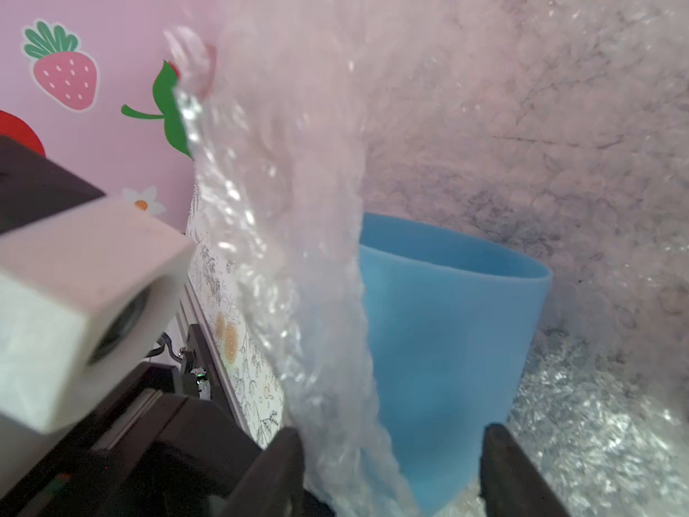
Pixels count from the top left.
[request] From the camera, how far is the spot at <635, 210>?
[reply] The spot at <635, 210> sits about 0.111 meters away.
[request] From where the camera is, is the spot at <88, 151> the more distant one compared to the spot at <664, 348>? Reply YES or NO.
[reply] YES
[request] Now determine: the spot at <68, 67> or the spot at <687, 103>, which is farther from the camera?
[reply] The spot at <68, 67> is more distant.
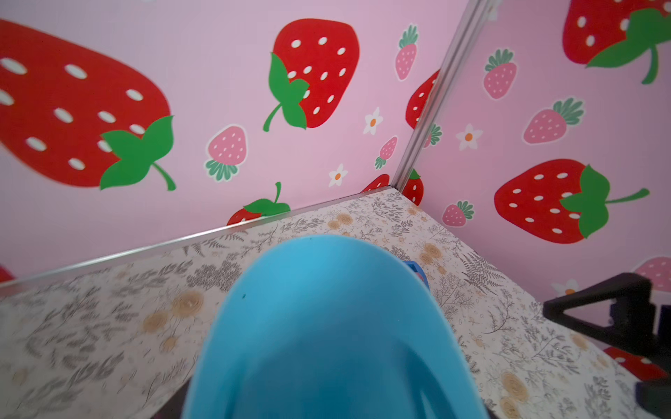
[request] From the camera, how far is the spot at <517, 90>?
[reply] The spot at <517, 90> sits about 0.490 meters away.
[request] From where the camera is, is the spot at <181, 125> the more distant one compared to the spot at <319, 189>? Reply YES or NO.
[reply] NO
[request] Now determine: the spot at <248, 207> or the spot at <245, 265>, which is farther from the camera?
[reply] The spot at <248, 207> is more distant.
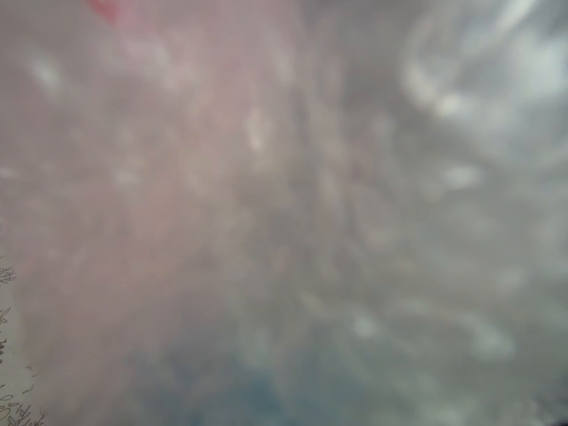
[request] From the camera, how far is the spot at <349, 393>?
[reply] The spot at <349, 393> sits about 0.041 meters away.
